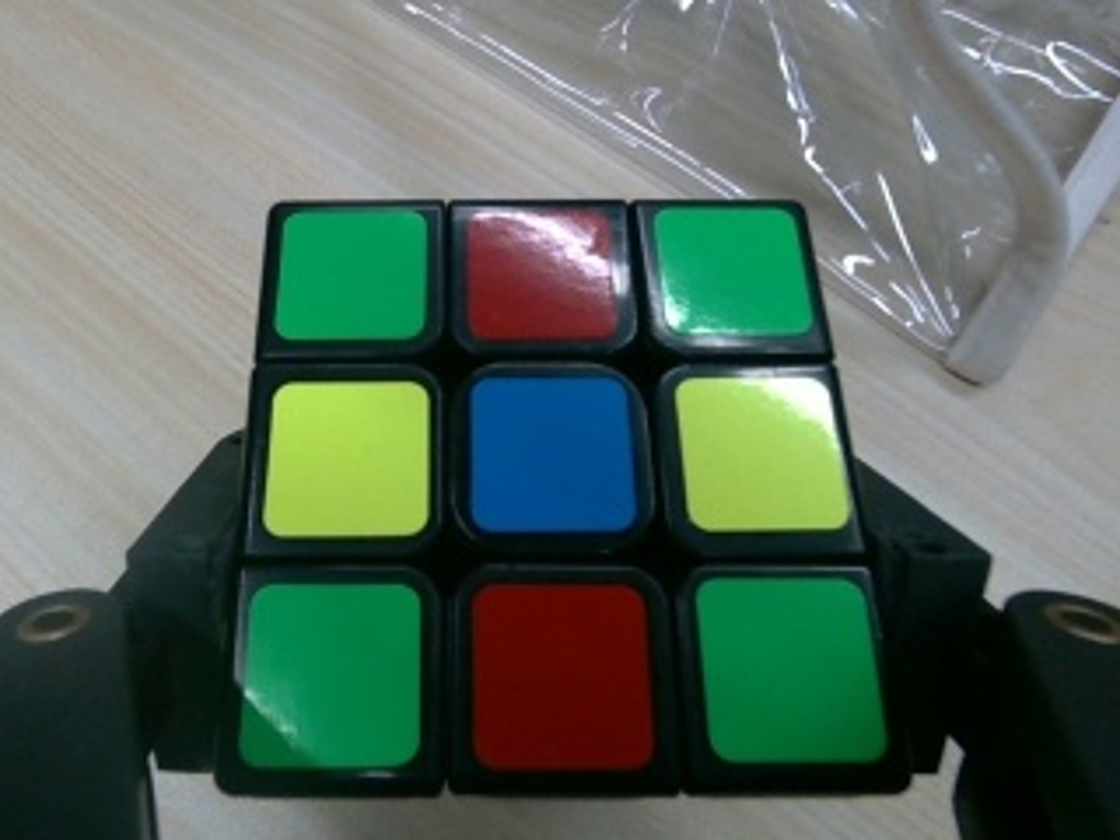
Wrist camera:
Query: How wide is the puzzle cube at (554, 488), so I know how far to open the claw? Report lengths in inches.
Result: 2.1 inches wide.
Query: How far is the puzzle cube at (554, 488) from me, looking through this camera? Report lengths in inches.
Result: Depth: 2.6 inches.
